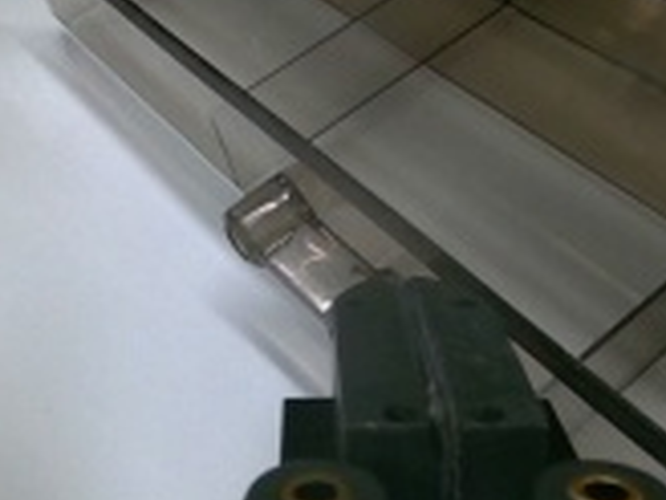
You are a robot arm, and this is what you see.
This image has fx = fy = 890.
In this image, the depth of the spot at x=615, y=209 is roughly 143 mm.
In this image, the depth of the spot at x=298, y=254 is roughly 122 mm.
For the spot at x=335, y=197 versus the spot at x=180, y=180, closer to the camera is the spot at x=335, y=197.
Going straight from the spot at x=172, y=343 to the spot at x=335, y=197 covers 46 mm.
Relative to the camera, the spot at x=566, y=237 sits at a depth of 141 mm.
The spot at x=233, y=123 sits 137 mm from the camera.
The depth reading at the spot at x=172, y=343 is 142 mm.
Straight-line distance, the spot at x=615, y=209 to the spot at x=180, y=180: 78 mm.
